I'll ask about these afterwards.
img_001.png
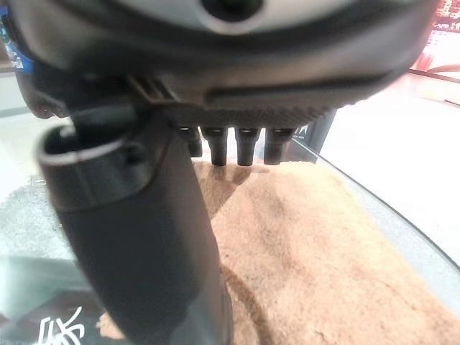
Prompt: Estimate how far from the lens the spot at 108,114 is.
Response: 4.8 centimetres

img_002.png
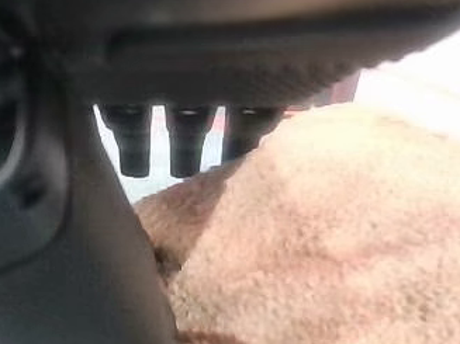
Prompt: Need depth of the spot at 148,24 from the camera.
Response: 5.2 centimetres

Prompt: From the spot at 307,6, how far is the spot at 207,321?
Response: 6.9 centimetres

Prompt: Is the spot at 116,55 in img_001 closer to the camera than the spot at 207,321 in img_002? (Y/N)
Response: Y

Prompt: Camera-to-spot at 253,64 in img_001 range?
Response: 4.8 centimetres

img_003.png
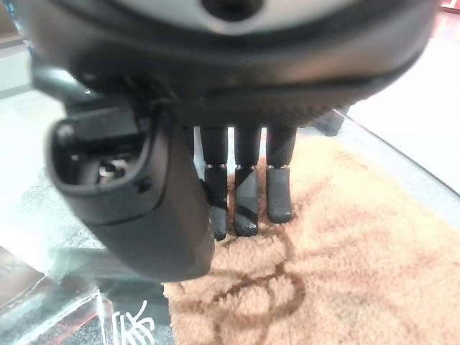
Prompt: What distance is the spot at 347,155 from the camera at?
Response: 18.4 centimetres

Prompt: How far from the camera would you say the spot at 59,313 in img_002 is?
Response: 6.3 centimetres

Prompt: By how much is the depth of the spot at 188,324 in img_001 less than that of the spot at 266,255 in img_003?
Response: 5.5 centimetres

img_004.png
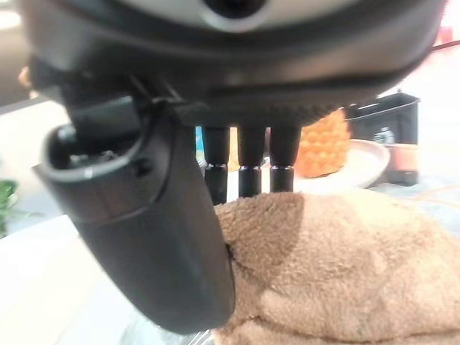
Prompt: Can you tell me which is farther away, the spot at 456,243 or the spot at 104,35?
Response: the spot at 456,243

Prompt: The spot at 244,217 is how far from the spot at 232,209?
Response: 0.6 centimetres

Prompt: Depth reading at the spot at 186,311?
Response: 6.4 centimetres

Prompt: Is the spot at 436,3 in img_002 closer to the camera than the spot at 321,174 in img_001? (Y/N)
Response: Y

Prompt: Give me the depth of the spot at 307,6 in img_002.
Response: 5.5 centimetres

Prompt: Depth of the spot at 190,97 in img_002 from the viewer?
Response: 7.0 centimetres

